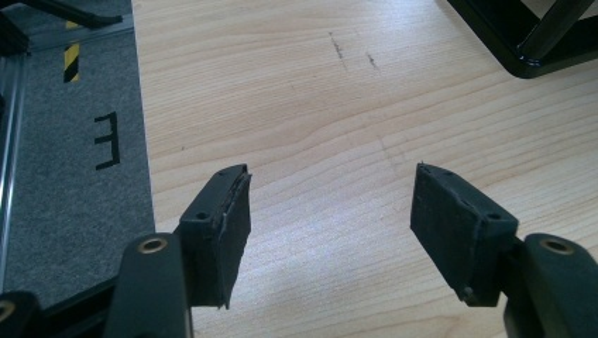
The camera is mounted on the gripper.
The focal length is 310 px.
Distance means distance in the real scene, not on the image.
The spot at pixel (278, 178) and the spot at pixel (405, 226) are 7.9 cm apart.
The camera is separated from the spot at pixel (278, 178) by 18.9 cm.
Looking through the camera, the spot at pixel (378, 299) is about 15.7 cm away.
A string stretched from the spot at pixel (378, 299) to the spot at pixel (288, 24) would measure 21.2 cm.
